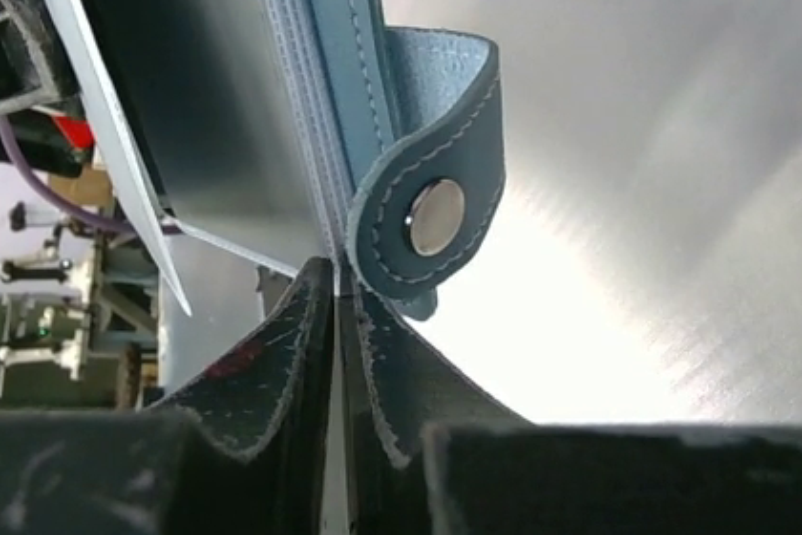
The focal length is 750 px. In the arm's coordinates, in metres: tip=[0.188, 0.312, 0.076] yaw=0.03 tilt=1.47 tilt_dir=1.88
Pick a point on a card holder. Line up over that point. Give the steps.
Card holder: pixel (398, 106)
Going straight down, the gripper lands at: (606, 298)
Gap right in the picture ~ 0.033 m, after correcting for the viewing angle (in raw pixels, the point is left of the landing spot)
Gap up in the picture ~ 0.020 m
Picture right, in the arm's axes = (cos(yaw), sin(yaw)) = (cos(0.03), sin(0.03)) = (1.000, 0.030)
Picture up, in the arm's axes = (-sin(yaw), cos(yaw)) = (-0.030, 1.000)
Move = gap right * picture right + gap up * picture up = 0.033 * (1.000, 0.030) + 0.020 * (-0.030, 1.000) = (0.032, 0.021) m
Target = tip + move = (0.188, 0.312) + (0.032, 0.021) = (0.220, 0.333) m
Length of the move = sqrt(0.032**2 + 0.021**2) = 0.038 m
Lined up before moving (within 0.02 m)? 0.038 >= 0.02, so no
